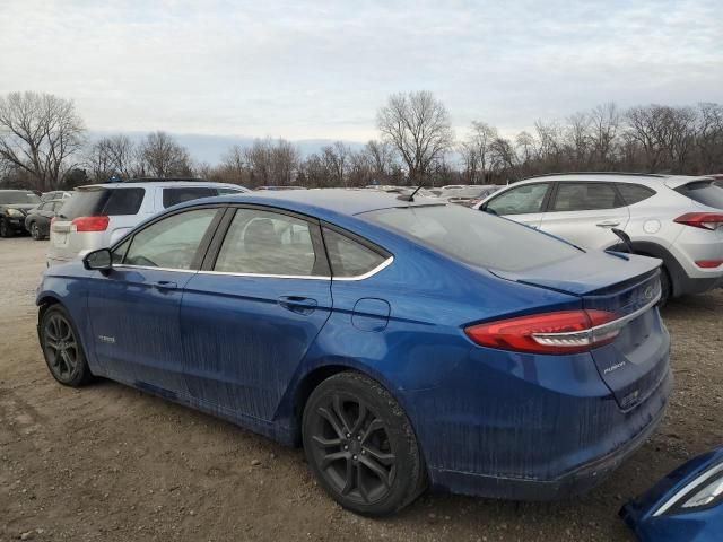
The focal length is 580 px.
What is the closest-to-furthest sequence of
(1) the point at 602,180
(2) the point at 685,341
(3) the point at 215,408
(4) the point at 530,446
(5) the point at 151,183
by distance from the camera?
(4) the point at 530,446 → (3) the point at 215,408 → (2) the point at 685,341 → (1) the point at 602,180 → (5) the point at 151,183

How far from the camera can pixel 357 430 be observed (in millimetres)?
2717

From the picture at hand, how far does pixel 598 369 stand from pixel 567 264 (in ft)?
2.34

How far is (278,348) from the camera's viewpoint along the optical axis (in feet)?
9.61

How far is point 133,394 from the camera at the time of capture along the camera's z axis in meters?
4.41

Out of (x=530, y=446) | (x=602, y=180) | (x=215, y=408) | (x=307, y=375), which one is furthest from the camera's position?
(x=602, y=180)

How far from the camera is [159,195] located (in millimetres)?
8516

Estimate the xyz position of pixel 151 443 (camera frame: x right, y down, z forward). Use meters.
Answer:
(-1.32, 1.09, 3.63)

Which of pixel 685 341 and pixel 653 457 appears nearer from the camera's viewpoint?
pixel 653 457

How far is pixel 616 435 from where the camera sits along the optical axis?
7.77 feet

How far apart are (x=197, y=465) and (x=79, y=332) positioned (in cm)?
163

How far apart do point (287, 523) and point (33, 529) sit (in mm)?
1235

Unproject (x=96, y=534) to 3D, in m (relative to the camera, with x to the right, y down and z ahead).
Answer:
(-1.26, 1.25, 2.74)

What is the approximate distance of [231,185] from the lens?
9844 millimetres

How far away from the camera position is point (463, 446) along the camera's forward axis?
239 cm

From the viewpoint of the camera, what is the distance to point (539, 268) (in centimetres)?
276

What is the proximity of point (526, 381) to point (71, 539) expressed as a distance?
7.30ft

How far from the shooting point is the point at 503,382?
2.27 metres

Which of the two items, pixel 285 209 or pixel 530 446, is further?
pixel 285 209

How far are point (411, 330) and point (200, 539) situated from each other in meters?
1.41

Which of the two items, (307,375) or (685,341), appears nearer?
(307,375)

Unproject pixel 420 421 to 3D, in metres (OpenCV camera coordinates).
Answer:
(0.25, 0.65, 2.46)

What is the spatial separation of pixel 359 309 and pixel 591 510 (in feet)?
4.92
